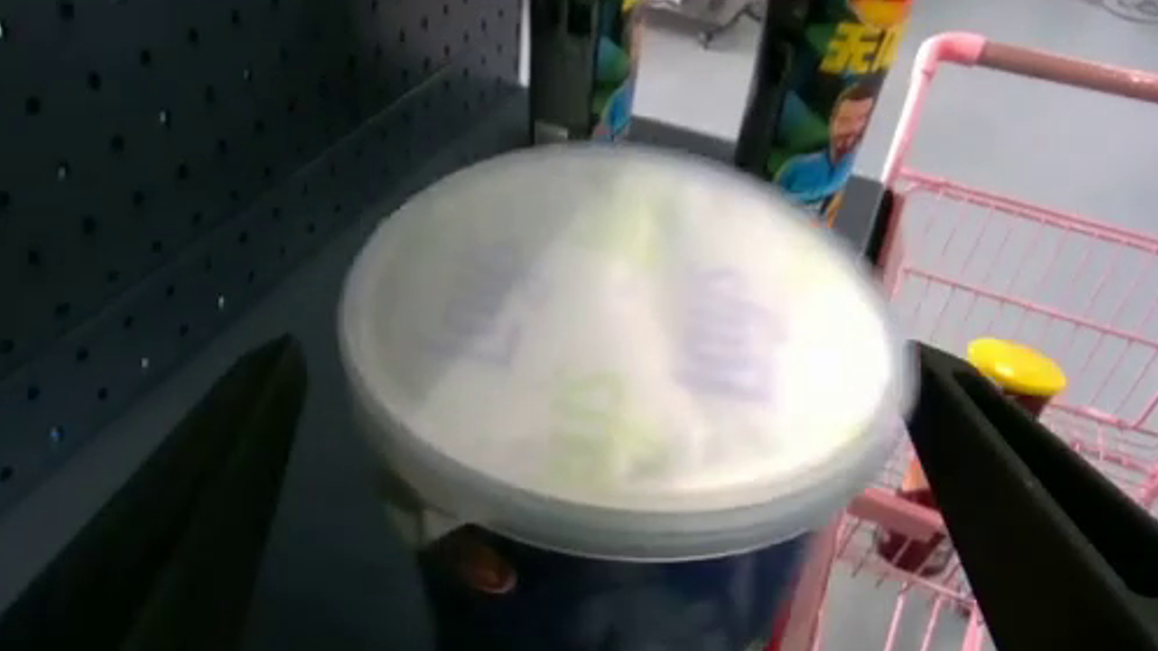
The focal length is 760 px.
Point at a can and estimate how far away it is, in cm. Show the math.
Pixel: (835, 5)
Edge pixels: (756, 67), (878, 97)
Size in the image = √((878 − 756)² + (97 − 67)²) = 126 px
Real size ≈ 6.2 cm
Distance = focal length × real size / size in the image = 760 × 6.2 / 126 = 37.4 cm
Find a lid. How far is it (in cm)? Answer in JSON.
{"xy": [1017, 366], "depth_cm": 58.7}
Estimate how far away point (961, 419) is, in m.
0.108
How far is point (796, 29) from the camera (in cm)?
36.4
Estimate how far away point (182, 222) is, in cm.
35.2
